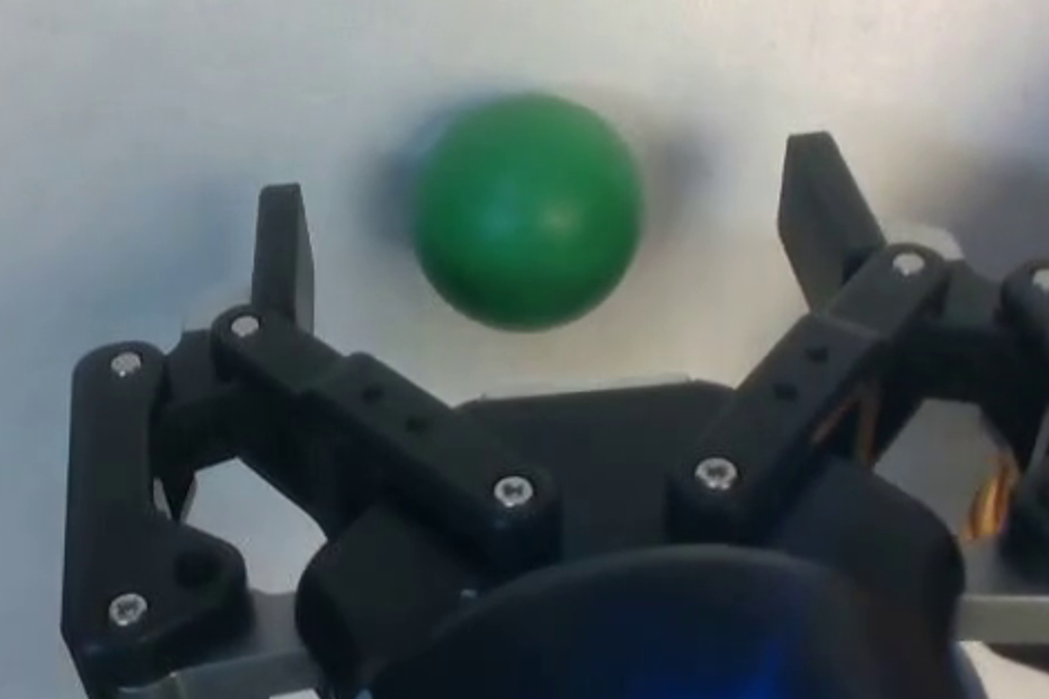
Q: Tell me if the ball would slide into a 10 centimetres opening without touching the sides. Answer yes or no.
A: yes
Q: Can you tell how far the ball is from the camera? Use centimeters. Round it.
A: Around 23 centimetres.
